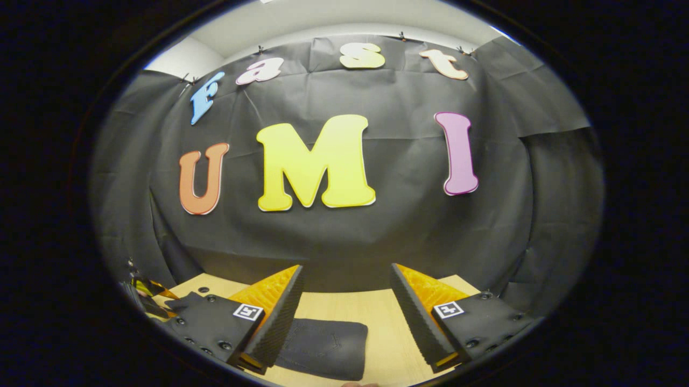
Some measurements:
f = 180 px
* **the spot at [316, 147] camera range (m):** 0.473
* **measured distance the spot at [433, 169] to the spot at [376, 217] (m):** 0.239
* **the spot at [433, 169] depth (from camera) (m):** 0.461
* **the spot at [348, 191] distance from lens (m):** 0.463
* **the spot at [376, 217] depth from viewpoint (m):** 0.460
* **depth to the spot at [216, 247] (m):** 0.465
